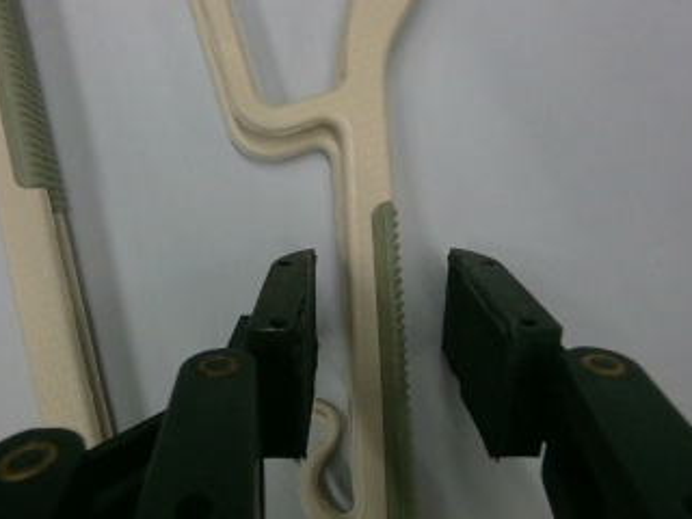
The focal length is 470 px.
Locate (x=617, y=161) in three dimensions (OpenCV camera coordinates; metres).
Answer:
(0.067, -0.024, 0.115)

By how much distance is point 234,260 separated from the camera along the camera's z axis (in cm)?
11.4

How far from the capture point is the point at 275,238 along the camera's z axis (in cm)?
11.5

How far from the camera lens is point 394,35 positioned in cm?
11.6

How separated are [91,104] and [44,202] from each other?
2.9cm

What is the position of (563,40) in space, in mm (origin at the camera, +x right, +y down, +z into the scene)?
(55, -56, 119)

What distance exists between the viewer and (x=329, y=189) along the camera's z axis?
0.116m

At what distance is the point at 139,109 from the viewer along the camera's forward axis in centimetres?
11.9

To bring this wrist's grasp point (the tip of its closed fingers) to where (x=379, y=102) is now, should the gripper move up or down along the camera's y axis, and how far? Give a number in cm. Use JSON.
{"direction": "up", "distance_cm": 4.4}

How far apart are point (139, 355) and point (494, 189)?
0.310 feet

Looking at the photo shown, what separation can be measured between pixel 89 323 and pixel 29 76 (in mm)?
65

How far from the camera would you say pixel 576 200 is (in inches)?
4.49

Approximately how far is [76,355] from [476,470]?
95 mm

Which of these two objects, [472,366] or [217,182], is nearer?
[472,366]

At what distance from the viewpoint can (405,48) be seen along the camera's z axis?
0.393 feet

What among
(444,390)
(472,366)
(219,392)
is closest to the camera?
(219,392)

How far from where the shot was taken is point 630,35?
11.8cm

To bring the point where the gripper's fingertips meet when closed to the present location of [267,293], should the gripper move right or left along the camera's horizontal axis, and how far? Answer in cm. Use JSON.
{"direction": "left", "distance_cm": 2.1}

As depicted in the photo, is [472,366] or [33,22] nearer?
[472,366]

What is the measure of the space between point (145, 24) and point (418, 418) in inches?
4.75

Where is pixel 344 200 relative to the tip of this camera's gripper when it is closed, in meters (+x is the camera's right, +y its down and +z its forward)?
(-0.008, -0.021, 0.000)

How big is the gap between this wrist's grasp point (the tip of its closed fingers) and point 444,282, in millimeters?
15

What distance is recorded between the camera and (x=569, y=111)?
0.117 meters

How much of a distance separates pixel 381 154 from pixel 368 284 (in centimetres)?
3.1

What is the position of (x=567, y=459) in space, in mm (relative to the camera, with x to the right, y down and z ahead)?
(30, 27, 64)

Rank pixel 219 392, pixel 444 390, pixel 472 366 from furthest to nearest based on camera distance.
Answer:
pixel 444 390
pixel 472 366
pixel 219 392
